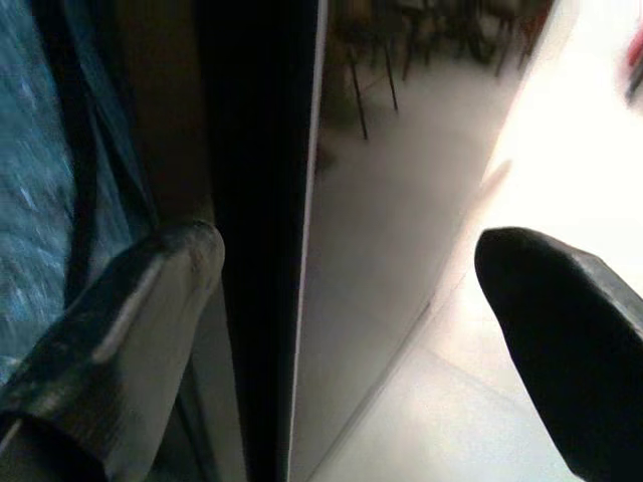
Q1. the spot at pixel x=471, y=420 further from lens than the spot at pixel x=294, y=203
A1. yes

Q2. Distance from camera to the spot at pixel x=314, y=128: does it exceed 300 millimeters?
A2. no

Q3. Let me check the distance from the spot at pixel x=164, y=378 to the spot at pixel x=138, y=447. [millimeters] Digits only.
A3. 11

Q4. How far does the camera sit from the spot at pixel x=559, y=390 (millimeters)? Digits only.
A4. 72

